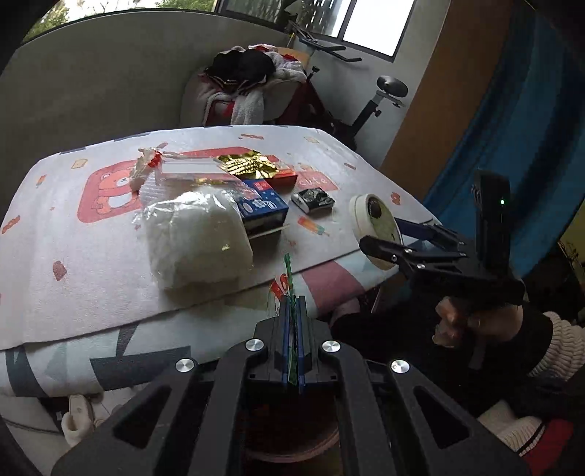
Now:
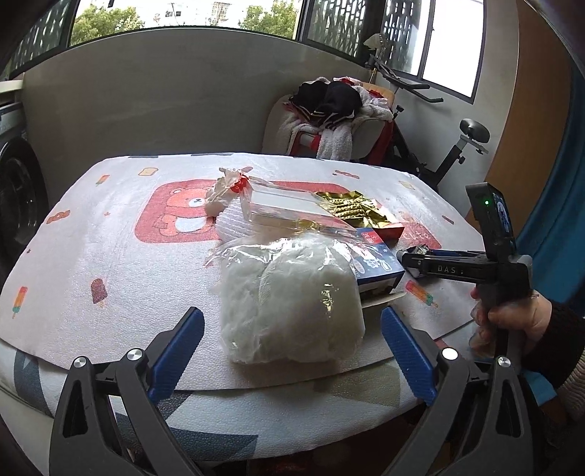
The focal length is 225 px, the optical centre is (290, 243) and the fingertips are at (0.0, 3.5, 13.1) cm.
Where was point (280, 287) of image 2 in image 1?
[182, 226]
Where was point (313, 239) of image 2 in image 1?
[203, 190]
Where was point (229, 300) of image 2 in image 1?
[151, 243]
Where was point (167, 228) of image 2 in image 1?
[102, 207]
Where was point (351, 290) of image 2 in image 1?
[235, 222]
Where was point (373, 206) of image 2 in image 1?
[266, 161]
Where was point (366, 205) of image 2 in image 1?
[260, 161]
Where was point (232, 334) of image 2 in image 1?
[156, 266]
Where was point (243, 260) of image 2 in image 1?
[158, 213]
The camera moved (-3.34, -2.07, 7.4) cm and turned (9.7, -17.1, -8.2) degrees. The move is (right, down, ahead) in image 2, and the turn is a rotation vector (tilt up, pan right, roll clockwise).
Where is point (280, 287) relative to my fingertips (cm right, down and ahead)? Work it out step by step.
Match in image 1: (182, 226)
Lens distortion: too large to triangulate
Estimated depth ≈ 14.9 cm
Right of the camera = (x − centre x) × depth ÷ focal length = (280 − 290) × 14.9 ÷ 225 = -0.7 cm
Down from the camera = (y − centre y) × depth ÷ focal length = (287 − 243) × 14.9 ÷ 225 = 2.9 cm
Offset = (right, down, depth) − fingertips = (-0.7, 2.9, 14.9) − (0.0, 3.5, 13.1) = (-0.7, -0.6, 1.8) cm
Between the fingers? no
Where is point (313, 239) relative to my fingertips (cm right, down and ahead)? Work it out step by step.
Match in image 1: (203, 190)
Lens distortion: too large to triangulate
Estimated depth ≈ 17.6 cm
Right of the camera = (x − centre x) × depth ÷ focal length = (313 − 290) × 17.6 ÷ 225 = 1.8 cm
Down from the camera = (y − centre y) × depth ÷ focal length = (239 − 243) × 17.6 ÷ 225 = -0.3 cm
Offset = (right, down, depth) − fingertips = (1.8, -0.3, 17.6) − (0.0, 3.5, 13.1) = (1.8, -3.8, 4.5) cm
Between the fingers? no
